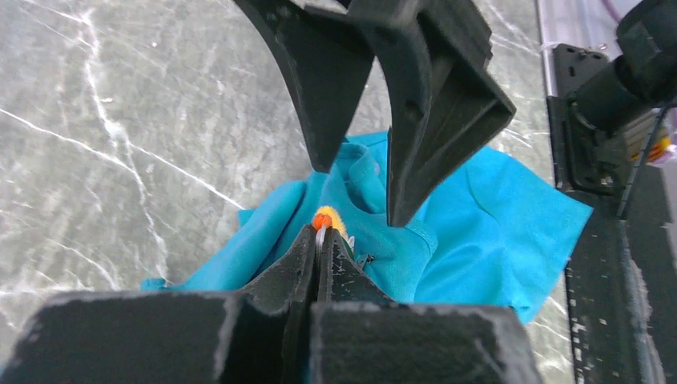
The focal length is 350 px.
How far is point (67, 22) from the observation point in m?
0.347

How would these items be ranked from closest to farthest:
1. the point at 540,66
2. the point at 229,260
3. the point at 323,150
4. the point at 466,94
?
the point at 466,94 → the point at 323,150 → the point at 229,260 → the point at 540,66

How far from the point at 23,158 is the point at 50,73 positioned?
0.090 m

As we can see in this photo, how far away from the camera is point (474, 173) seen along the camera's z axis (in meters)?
0.339

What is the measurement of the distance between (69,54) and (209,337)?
1.375 ft

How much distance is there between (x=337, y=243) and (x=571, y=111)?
0.390 metres

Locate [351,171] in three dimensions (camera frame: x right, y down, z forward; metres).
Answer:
(0.010, -0.016, 0.269)

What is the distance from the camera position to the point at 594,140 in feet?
1.220

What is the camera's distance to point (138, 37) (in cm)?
35.3

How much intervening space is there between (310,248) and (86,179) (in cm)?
27.0

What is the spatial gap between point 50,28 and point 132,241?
9.65 inches

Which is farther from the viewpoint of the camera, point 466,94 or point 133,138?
point 133,138

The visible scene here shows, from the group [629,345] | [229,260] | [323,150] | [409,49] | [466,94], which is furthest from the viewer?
[629,345]

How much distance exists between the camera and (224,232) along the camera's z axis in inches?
11.38

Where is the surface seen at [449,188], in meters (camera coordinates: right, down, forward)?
(0.099, -0.003, 0.311)

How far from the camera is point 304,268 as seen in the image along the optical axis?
9.6 cm

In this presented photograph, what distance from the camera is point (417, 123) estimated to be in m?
0.131

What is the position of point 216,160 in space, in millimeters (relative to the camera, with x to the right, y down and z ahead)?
(-110, -28, 313)

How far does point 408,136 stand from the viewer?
0.138 m

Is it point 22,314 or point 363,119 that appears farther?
point 363,119

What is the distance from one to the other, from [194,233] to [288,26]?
0.628ft

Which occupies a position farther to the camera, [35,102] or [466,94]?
[35,102]

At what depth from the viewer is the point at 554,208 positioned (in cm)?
33.7
